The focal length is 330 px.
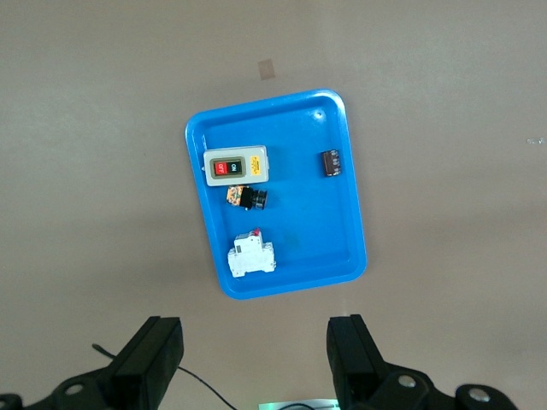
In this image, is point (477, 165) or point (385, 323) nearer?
point (477, 165)

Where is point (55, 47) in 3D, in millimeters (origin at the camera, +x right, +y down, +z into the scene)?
(-362, -265, 539)

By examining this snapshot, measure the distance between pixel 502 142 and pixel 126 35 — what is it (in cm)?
65.9

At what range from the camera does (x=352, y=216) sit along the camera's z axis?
56.6 cm

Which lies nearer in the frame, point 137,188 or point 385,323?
point 137,188

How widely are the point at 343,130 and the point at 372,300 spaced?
1.059 feet

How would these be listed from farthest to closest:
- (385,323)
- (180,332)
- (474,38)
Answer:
(385,323)
(474,38)
(180,332)

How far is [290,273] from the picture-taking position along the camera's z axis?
0.608 meters

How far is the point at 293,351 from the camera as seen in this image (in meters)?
0.650

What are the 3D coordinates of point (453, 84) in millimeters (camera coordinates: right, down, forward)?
(296, -208, 548)

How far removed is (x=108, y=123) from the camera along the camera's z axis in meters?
0.563

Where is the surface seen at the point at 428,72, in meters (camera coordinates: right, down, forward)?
(0.252, -0.226, 0.544)

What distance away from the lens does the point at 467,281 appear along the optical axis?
2.029 feet

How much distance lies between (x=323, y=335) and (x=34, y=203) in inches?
23.15

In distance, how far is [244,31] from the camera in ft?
1.750

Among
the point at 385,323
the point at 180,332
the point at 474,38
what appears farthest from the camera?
the point at 385,323

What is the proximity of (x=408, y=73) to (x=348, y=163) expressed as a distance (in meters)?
0.181

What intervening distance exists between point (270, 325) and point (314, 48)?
0.502 meters

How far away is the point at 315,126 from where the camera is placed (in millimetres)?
562

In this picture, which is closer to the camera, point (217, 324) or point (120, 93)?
point (120, 93)

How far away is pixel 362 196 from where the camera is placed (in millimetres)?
587

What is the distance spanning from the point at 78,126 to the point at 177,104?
17.7cm

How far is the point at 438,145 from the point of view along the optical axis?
56.9 centimetres
